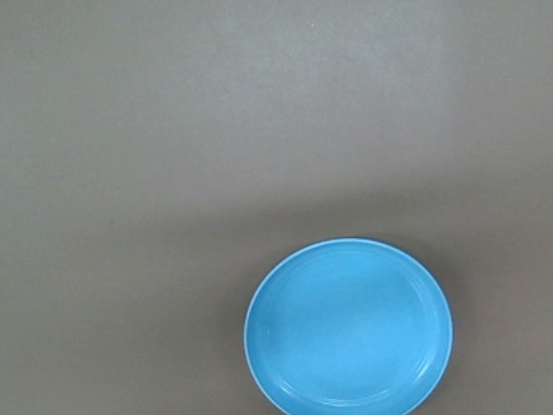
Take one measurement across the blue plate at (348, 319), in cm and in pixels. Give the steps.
True size ≈ 19.8 cm
Opposite edges: (245, 334), (451, 334)
Apparent size = 451 − 245 = 206 px
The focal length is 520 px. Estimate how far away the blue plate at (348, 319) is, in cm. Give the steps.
Depth = focal length × true size ÷ apparent size = 520 × 19.8 ÷ 206 = 50.0 cm
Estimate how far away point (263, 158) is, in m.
0.471
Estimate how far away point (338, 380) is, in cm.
52.5
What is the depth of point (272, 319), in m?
0.503
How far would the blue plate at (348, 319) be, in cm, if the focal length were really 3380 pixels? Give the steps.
Depth = focal length × true size ÷ apparent size = 3380 × 19.8 ÷ 206 = 324.9 cm
